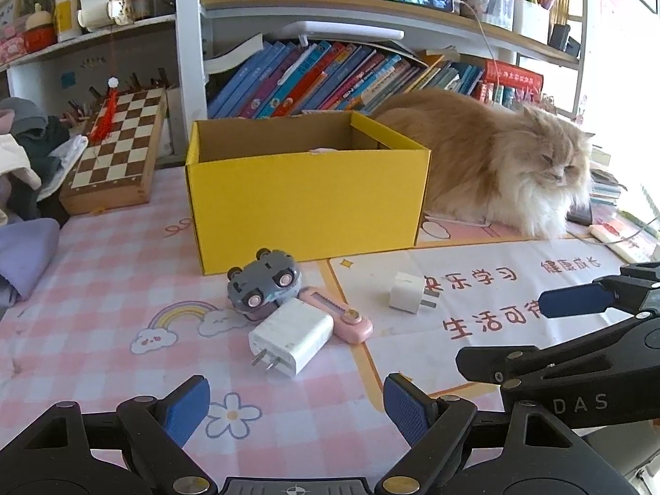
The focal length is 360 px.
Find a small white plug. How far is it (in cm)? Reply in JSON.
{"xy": [409, 293], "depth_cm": 29.8}
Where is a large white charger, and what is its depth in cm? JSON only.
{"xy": [292, 336], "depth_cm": 25.3}
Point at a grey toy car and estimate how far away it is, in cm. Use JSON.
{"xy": [264, 282], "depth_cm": 27.6}
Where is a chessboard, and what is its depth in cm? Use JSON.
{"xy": [119, 150], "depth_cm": 48.7}
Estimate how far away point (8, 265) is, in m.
0.30
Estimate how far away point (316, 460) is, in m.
0.20
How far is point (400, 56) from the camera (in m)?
0.62
